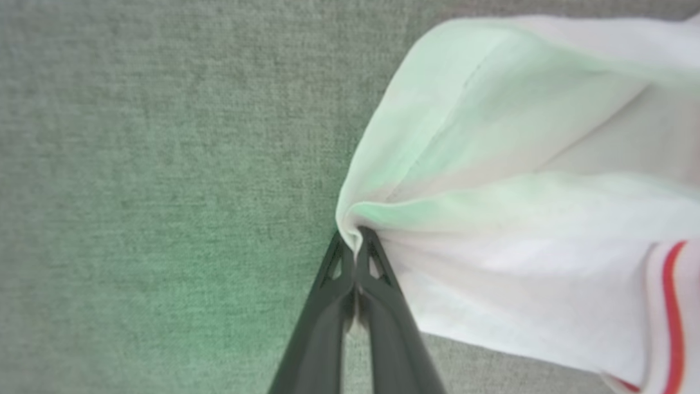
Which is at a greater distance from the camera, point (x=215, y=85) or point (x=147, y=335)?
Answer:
point (x=147, y=335)
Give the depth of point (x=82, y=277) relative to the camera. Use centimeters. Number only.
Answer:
10.9
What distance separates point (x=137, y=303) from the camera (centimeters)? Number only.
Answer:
11.4
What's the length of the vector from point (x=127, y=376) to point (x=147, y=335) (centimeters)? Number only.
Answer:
1.8
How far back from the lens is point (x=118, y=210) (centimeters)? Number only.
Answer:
10.4
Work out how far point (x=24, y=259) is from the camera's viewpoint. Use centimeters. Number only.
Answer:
10.5
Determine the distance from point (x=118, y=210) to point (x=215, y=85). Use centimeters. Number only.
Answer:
5.3
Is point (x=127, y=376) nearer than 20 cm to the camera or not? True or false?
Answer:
True.
